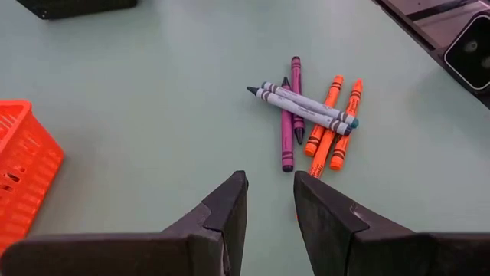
Question: Quick one: in the image, is the orange crayon at (334, 91) right of the orange basket at (31, 152) or left of it?
a) left b) right
Answer: b)

Question: For the orange basket at (31, 152) to reach the orange crayon at (334, 91), which vertical direction in the image does it need to move?
a) up b) down
Answer: a)

